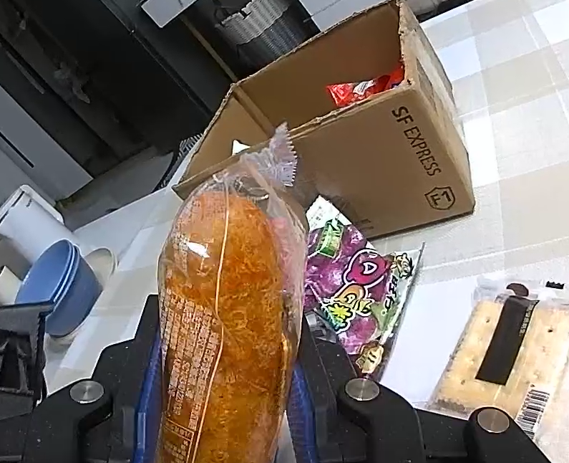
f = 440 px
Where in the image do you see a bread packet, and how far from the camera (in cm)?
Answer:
<226, 342>, 8.9 centimetres
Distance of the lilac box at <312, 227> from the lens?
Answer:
not found
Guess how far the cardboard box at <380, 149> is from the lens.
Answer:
around 27.1 centimetres
